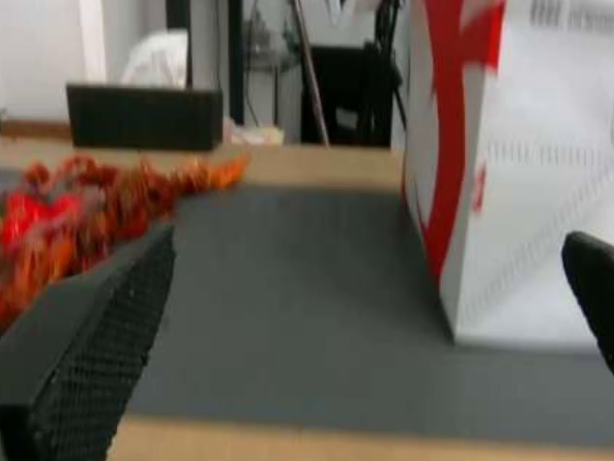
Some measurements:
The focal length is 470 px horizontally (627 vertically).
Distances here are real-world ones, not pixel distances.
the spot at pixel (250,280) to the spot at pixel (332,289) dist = 6.8 centimeters
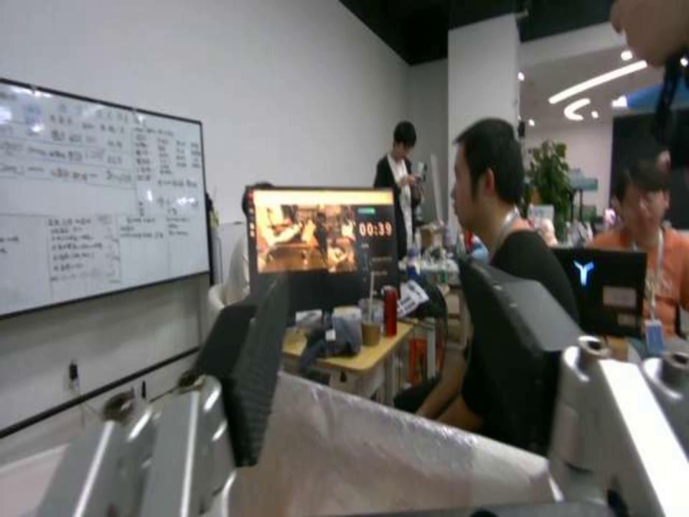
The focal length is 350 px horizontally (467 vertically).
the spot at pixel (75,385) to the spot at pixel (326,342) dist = 191.1 centimeters
